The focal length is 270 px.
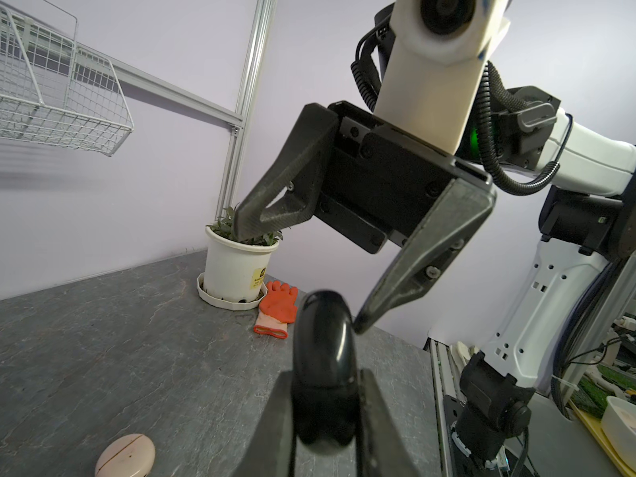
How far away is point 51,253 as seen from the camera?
0.50 m

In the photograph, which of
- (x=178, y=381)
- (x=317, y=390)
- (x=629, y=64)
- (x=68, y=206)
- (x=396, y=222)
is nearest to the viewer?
(x=317, y=390)

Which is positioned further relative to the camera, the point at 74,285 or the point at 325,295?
the point at 74,285

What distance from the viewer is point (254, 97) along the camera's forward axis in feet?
2.72

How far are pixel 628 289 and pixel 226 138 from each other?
1054 mm

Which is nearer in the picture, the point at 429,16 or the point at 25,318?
the point at 429,16

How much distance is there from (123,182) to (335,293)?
66.3cm

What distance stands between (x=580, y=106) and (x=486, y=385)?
1.989ft

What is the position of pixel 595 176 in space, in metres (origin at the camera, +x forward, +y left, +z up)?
(0.305, -0.319, 0.067)

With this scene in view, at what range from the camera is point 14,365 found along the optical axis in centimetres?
34.5

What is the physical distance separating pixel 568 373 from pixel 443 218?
79.7 centimetres

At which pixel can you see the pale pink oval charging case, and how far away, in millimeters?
(125, 454), 275 millimeters

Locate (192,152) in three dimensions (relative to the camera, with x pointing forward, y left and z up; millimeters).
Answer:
(728, 342, 218)

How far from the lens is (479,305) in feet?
2.31

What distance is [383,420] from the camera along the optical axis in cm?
7.1

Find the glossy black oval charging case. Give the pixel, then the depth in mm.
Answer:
[323, 350], 78 mm

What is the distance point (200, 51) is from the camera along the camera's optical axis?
64.5cm

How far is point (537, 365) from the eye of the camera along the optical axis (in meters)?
0.38

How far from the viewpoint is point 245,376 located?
17.28 inches
